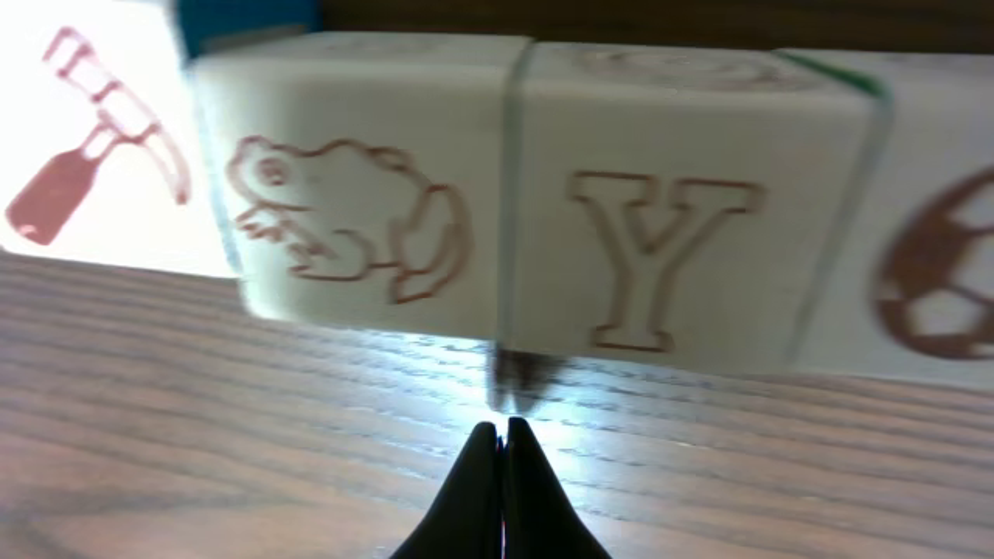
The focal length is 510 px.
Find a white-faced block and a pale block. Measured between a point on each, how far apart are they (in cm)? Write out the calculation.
White-faced block: at (353, 115), depth ≈ 4.6 cm
Pale block: at (903, 319), depth ≈ 4.8 cm
Difference across the image ≈ 5.5 cm
Depth difference = 4.8 - 4.6 = 0.2 cm
Straight-line distance = sqrt(difference across the image^2 + depth difference^2) = sqrt(5.5^2 + 0.2^2) = 5.5 cm
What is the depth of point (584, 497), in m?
0.111
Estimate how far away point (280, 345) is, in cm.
10.0
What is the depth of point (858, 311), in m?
0.048
